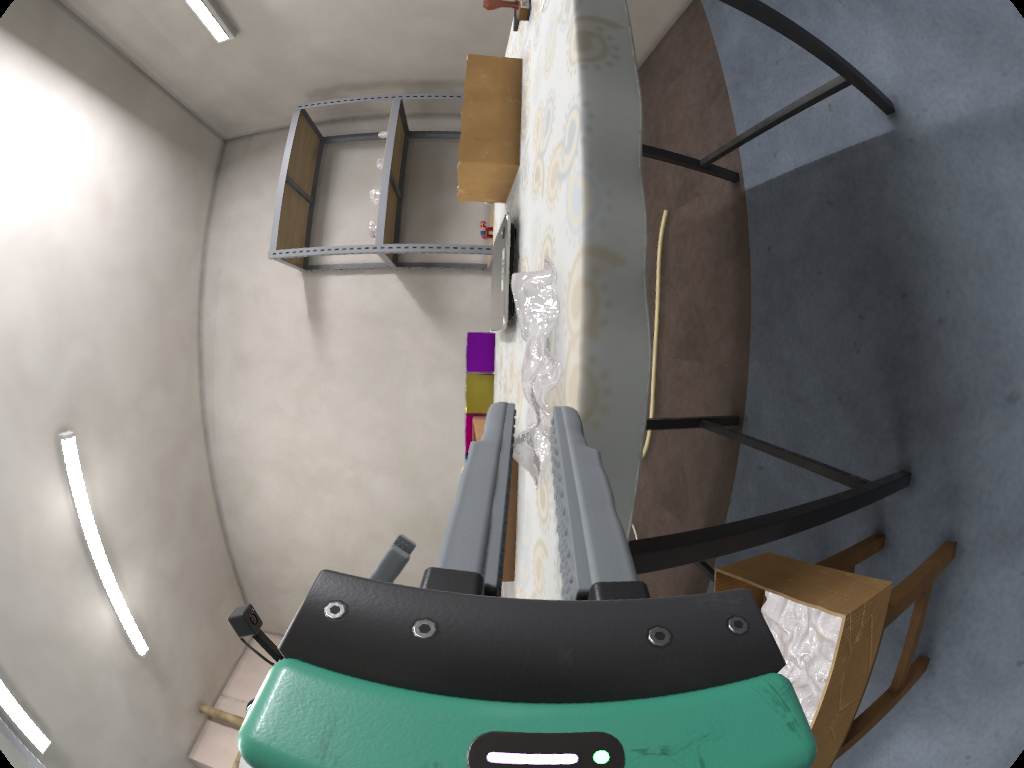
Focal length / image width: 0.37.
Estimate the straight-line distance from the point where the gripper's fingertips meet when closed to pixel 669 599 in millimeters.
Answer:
115

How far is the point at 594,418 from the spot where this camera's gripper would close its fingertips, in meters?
0.092

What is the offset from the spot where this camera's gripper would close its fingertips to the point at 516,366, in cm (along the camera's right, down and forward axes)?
(-0.3, -4.0, 33.9)

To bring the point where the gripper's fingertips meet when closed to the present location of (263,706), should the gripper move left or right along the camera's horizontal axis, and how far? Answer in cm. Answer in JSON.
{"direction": "left", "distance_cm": 4.2}

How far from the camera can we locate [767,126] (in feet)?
1.944

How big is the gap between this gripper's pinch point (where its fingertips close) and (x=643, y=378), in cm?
11.3

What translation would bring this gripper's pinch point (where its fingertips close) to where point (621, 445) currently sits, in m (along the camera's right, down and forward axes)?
(0.066, 0.026, 0.086)

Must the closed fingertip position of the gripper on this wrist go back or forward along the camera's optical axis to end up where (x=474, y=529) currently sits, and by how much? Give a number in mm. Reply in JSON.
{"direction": "back", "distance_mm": 81}

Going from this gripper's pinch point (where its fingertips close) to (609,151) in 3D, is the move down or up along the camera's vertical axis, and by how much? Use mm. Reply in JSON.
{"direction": "up", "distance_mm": 180}

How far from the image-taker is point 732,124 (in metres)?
0.874

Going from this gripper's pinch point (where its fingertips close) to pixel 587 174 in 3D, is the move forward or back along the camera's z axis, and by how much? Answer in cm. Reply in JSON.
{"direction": "forward", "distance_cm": 6.0}

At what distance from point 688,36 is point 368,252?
1715 millimetres

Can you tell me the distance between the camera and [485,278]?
2139mm

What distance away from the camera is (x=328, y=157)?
189.7cm

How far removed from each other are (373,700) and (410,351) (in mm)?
2183

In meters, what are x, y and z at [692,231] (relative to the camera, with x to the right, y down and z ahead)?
(0.660, -0.557, 1.202)

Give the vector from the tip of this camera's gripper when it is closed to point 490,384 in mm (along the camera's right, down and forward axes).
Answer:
(-55, -16, 647)

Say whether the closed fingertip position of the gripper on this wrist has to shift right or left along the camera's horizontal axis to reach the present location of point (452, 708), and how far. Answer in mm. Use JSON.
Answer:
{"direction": "left", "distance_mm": 17}

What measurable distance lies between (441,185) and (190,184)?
65.47 inches

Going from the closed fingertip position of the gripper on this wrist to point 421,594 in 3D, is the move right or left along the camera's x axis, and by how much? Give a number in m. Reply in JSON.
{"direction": "left", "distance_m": 0.024}
